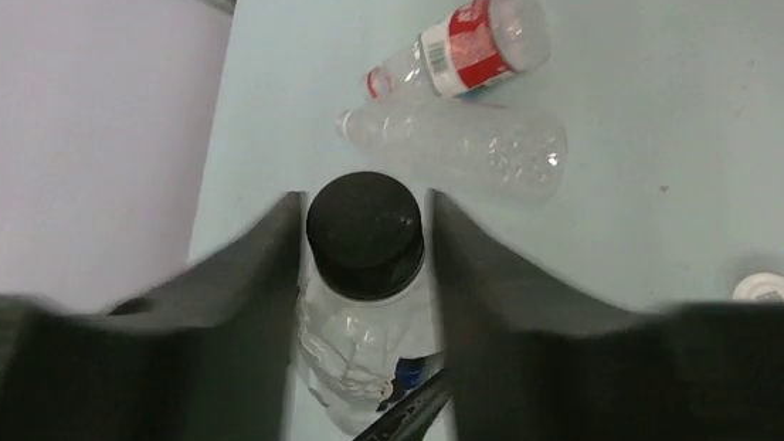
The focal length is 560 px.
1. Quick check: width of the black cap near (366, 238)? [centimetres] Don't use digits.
Three centimetres.
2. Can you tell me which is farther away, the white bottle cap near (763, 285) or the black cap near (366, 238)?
The white bottle cap.
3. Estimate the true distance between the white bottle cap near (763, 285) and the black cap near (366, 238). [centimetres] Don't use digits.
Twenty-five centimetres.
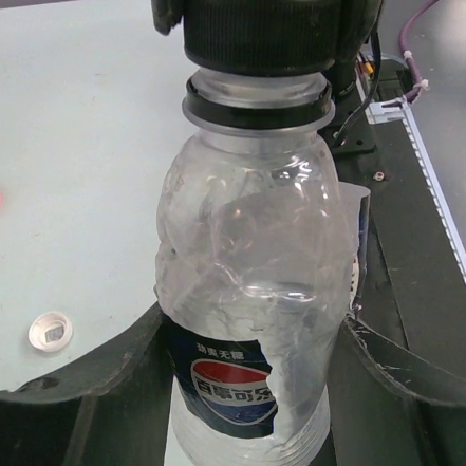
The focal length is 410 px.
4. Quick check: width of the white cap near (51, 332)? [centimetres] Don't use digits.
Three centimetres.
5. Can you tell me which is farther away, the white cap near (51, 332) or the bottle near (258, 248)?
The white cap.
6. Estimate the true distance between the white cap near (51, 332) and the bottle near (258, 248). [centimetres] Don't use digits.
Twenty-nine centimetres.
